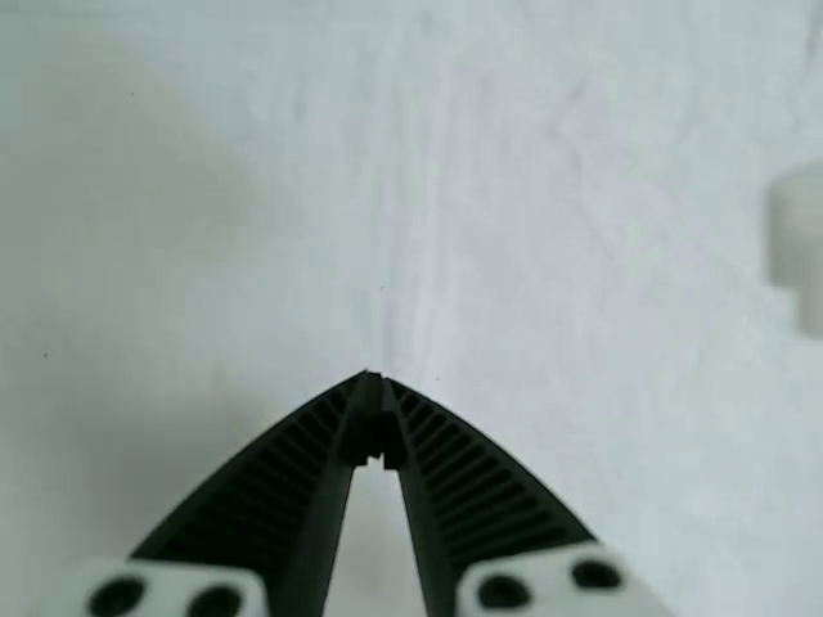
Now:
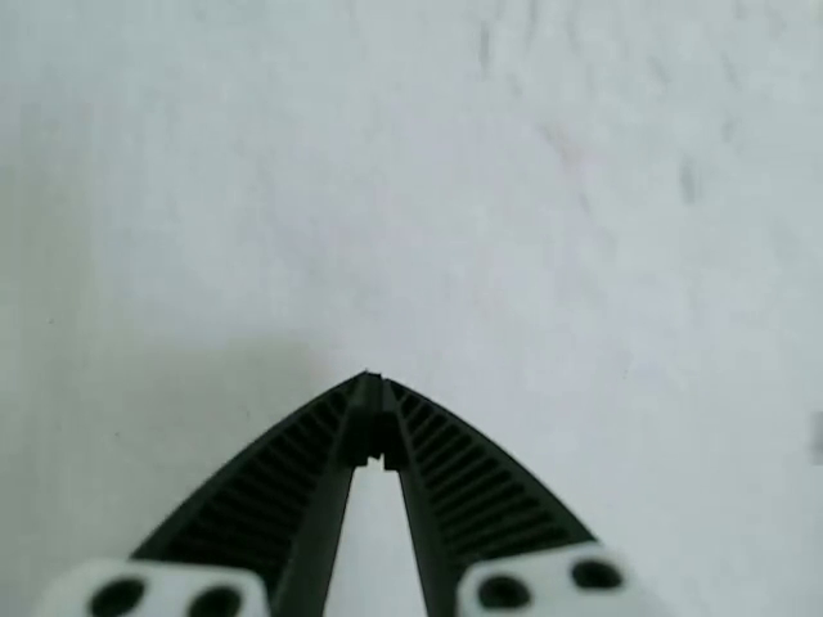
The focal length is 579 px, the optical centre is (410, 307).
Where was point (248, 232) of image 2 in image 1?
[552, 219]
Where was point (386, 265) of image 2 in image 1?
[678, 254]
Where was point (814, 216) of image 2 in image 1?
out of view
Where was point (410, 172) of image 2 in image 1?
[715, 164]
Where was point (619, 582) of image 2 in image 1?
on the gripper
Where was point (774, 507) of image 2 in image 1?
out of view
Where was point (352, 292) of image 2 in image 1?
[644, 277]
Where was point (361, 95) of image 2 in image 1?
[675, 79]
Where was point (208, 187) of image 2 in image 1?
[516, 175]
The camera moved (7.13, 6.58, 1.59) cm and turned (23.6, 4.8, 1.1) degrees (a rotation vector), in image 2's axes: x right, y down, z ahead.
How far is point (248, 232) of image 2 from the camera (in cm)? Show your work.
Match in image 1: (552, 219)
Lens distortion: small
With the camera's turn undone = (552, 219) rotated by (-23.6, -4.8, -1.1) degrees = (504, 459)
Parallax in x = 504 − 248 = 256 px
Pixels from centre = 504 − 410 = 94 px
Depth = (focal length × move right − pixels from centre × move ahead) / parallax = (579 × 7.13 − 94 × 1.59) / 256 = (4128.27 − 149.46) / 256 = 3978.81 / 256 = 15.5 cm
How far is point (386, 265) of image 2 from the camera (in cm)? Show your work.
Match in image 1: (678, 254)
Lens distortion: small
With the camera's turn undone = (678, 254) rotated by (-23.6, -4.8, -1.1) degrees = (633, 492)
Parallax in x = 633 − 386 = 247 px
Pixels from centre = 633 − 410 = 223 px
Depth = (focal length × move right − pixels from centre × move ahead) / parallax = (579 × 7.13 − 223 × 1.59) / 247 = (4128.27 − 354.57) / 247 = 3773.7 / 247 = 15.3 cm
